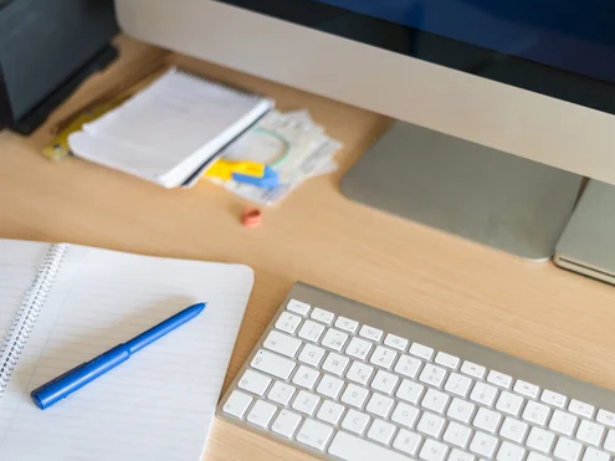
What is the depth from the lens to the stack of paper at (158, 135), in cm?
76.5
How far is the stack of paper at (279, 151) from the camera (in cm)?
76.5
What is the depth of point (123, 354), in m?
0.561
